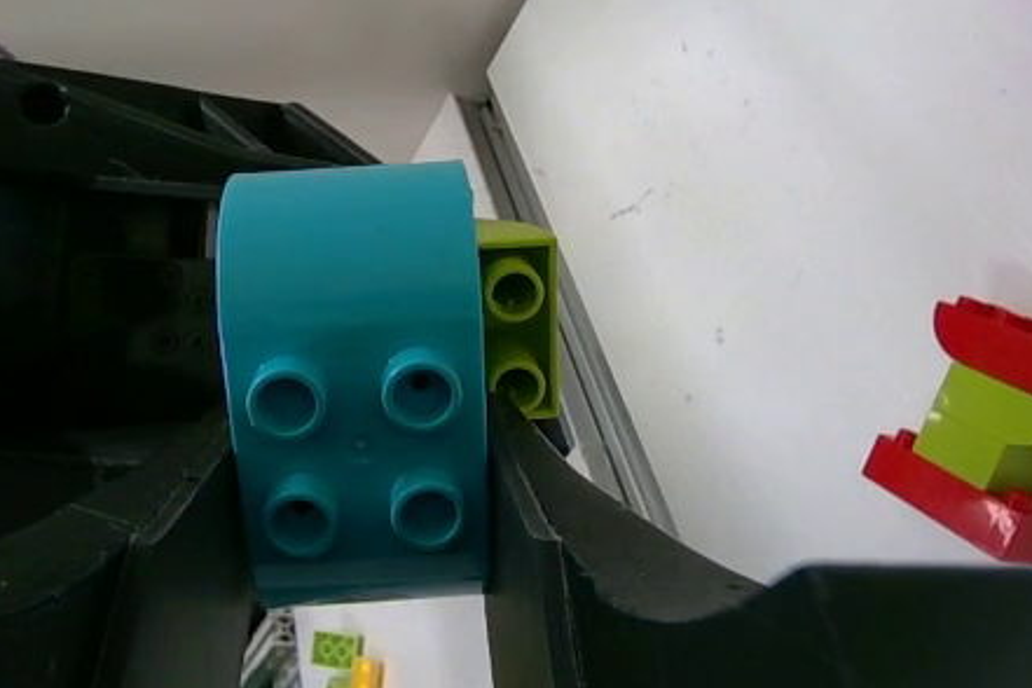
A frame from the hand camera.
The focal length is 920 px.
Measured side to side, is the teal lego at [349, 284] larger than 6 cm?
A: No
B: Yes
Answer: A
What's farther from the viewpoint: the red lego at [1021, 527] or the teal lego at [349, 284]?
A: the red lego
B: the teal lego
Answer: A
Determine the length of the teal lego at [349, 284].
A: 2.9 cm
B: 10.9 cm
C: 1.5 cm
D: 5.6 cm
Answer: D
